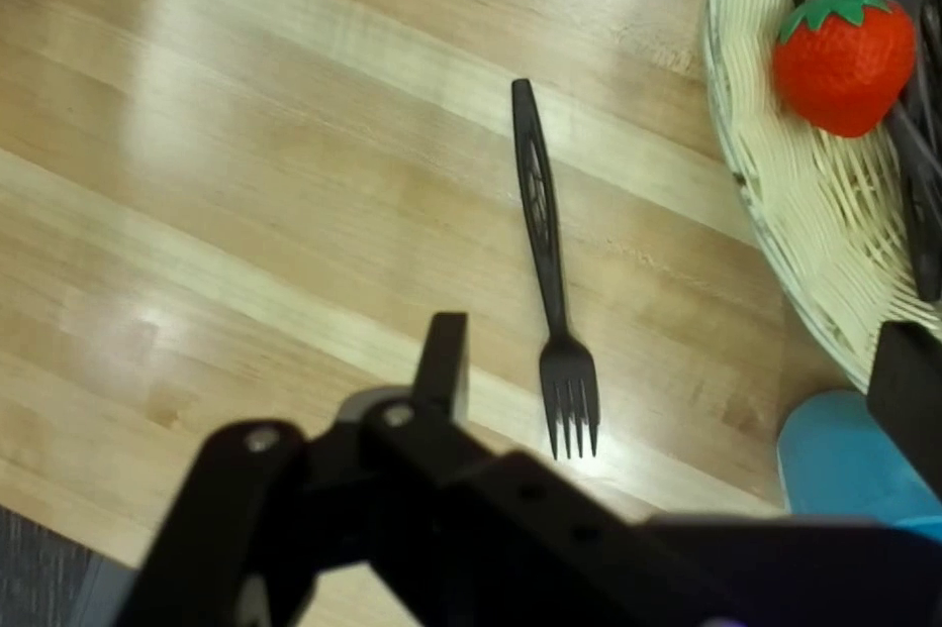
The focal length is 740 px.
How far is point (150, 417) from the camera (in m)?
0.387
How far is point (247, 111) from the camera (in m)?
0.338
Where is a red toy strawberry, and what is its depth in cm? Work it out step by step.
Location: (846, 67)
Opposite edges: (781, 27), (902, 87)
Size in the image = √((902 - 781)² + (87 - 27)²) = 135 px
Physical size ≈ 4.5 cm
Distance from the camera = focal length · physical size / size in the image = 740 · 4.5 / 135 = 24.7 cm
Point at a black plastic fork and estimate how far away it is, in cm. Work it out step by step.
Location: (568, 369)
Opposite edges: (531, 84), (577, 455)
Size in the image = √((577 - 531)² + (455 - 84)²) = 374 px
Physical size ≈ 17.1 cm
Distance from the camera = focal length · physical size / size in the image = 740 · 17.1 / 374 = 33.8 cm
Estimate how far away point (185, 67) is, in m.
0.338
